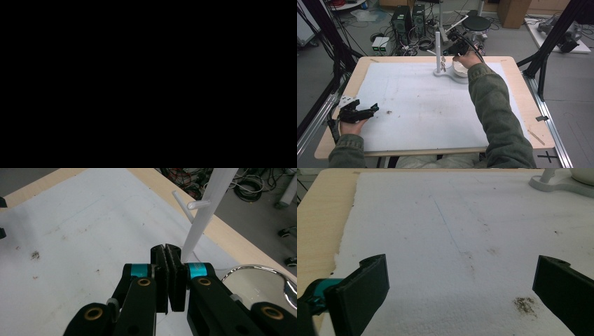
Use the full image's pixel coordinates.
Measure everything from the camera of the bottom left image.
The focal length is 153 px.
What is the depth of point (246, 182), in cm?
132.7
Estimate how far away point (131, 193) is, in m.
0.42
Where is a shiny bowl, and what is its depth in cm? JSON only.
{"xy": [258, 280], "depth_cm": 24.5}
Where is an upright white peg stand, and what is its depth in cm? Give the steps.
Position in the image: (203, 220)
Endpoints: (172, 194), (211, 216)
Size in the image = sqrt((211 - 172)**2 + (216 - 194)**2) = 45 px
Physical size ~ 6.0 cm
Depth = focal length * physical size / size in the image = 153 * 6.0 / 45 = 20.4 cm
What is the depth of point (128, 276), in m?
0.09
